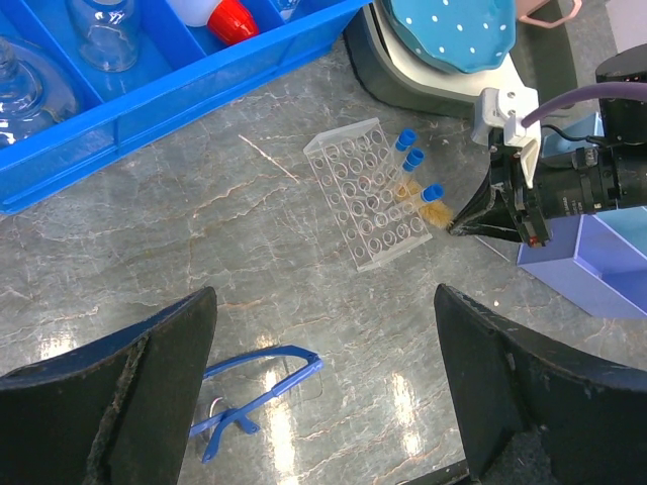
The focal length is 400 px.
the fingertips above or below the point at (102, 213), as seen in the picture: below
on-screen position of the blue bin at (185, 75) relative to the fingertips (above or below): above
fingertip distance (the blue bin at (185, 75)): 7.5 in
